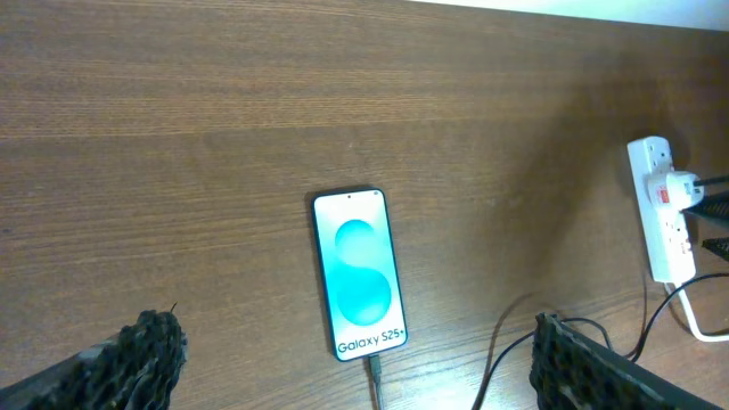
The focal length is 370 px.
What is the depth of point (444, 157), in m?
0.425
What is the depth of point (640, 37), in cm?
59.5
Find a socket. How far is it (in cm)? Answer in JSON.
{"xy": [649, 149], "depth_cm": 52.1}
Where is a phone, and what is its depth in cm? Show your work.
Pixel: (358, 263)
Opposite edges: (346, 191), (372, 353)
Size in the image = √((372 − 346)² + (353 − 191)²) = 164 px
Real size ≈ 15.8 cm
Depth = focal length × real size / size in the image = 370 × 15.8 / 164 = 35.6 cm
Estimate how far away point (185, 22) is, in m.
0.342
